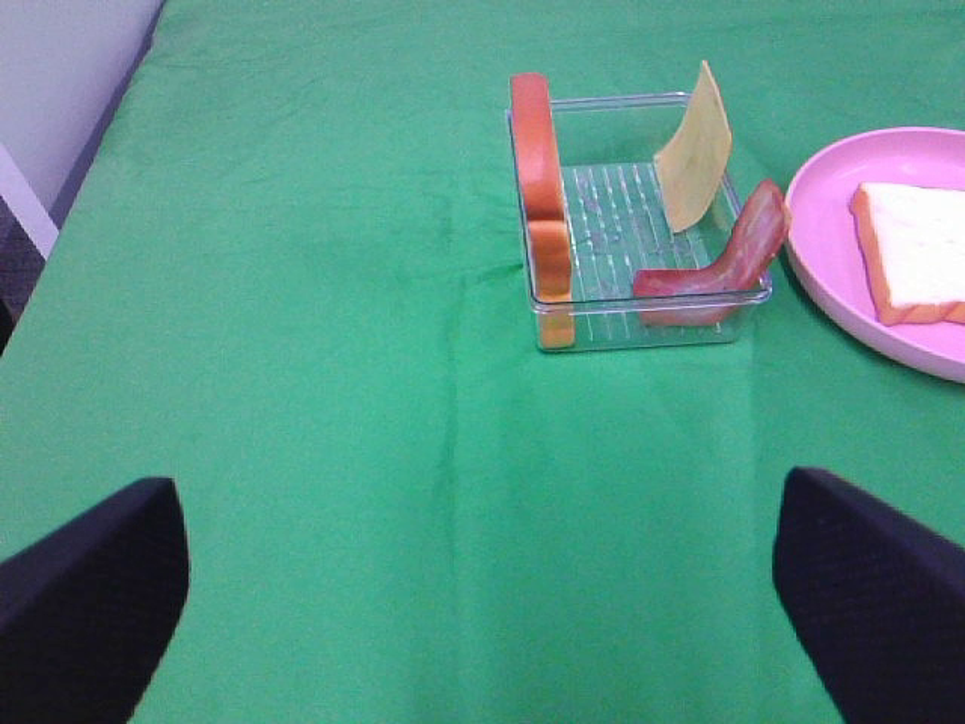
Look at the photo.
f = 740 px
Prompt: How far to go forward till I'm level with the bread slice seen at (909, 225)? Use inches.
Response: 14 in

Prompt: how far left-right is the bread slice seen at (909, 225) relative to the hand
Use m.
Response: 0.27 m to the right

